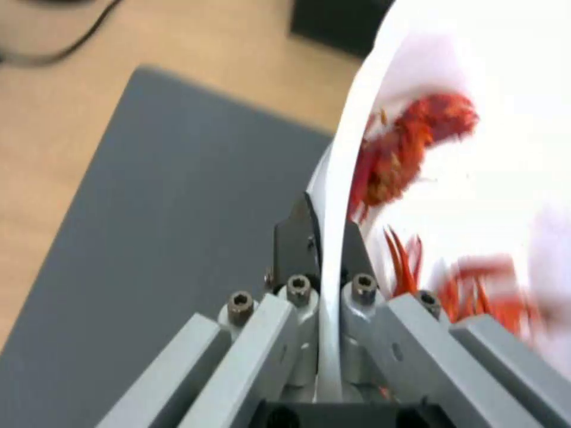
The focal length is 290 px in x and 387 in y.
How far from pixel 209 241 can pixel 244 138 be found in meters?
0.117

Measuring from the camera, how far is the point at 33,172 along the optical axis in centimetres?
29.1

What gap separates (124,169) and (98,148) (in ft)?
0.114

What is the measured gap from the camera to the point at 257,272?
31.0cm

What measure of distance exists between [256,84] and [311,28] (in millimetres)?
130

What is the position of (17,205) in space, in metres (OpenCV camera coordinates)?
(-0.257, -0.008, 0.276)

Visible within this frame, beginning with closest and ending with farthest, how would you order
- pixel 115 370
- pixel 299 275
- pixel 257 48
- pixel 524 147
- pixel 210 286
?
pixel 299 275, pixel 524 147, pixel 115 370, pixel 210 286, pixel 257 48

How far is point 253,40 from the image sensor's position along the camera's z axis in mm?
451

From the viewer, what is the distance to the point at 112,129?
0.331m

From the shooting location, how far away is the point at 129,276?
27.7 centimetres

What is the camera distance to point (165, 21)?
420 millimetres

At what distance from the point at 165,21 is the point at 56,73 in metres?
0.151

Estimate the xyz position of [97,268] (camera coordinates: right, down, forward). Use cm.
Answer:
(-17.8, 3.7, 27.2)

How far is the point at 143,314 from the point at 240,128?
202mm

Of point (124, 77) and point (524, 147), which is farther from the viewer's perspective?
point (124, 77)

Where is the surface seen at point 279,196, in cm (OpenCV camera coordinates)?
(-0.8, -1.8, 35.1)

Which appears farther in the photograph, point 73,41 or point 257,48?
point 257,48

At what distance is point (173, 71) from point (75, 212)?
18.5cm

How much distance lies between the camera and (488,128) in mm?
208

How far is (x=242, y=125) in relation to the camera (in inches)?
14.94

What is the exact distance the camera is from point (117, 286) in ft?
0.888

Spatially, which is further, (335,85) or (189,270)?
(335,85)

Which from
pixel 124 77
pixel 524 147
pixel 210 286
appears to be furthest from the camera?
pixel 124 77
